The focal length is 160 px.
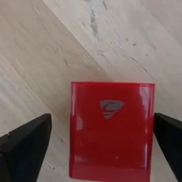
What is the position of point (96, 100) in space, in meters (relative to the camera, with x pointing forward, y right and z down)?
(0.087, 0.003, 0.005)

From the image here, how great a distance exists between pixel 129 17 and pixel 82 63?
4.1cm

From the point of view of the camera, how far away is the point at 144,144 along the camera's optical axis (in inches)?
3.39

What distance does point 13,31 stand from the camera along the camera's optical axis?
0.110 meters

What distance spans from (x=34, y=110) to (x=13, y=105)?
0.62 inches

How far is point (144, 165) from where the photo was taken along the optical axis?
0.087 metres

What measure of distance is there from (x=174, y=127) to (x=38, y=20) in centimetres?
10.4

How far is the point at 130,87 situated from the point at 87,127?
0.103ft

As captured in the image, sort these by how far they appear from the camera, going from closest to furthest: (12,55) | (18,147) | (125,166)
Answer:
(18,147) → (125,166) → (12,55)

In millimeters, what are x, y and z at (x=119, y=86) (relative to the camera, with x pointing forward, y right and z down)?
(87, 15, -2)

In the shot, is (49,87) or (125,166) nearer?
(125,166)

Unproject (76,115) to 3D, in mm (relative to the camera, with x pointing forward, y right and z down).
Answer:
(88, -8, 13)

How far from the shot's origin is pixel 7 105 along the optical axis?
115 mm

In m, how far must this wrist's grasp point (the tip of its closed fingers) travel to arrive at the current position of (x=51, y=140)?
0.039

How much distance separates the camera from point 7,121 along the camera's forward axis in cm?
11.6

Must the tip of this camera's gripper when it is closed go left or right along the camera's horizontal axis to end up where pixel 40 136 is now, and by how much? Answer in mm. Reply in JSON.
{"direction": "left", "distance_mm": 34}

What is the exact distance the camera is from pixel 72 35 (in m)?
0.107

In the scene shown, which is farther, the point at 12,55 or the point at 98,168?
the point at 12,55

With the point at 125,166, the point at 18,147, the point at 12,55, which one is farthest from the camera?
the point at 12,55

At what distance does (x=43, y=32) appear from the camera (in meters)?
0.108

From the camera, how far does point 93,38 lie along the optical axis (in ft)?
0.349

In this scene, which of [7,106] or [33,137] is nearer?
[33,137]

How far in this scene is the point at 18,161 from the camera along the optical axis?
2.57 inches

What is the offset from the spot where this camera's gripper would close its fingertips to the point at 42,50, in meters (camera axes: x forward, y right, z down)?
(0.000, -0.040, -0.046)

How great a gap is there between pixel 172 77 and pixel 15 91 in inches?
4.18

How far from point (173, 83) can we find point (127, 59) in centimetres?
3.3

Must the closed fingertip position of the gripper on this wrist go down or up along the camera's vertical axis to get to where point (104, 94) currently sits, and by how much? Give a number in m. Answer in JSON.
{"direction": "up", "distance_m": 0.017}
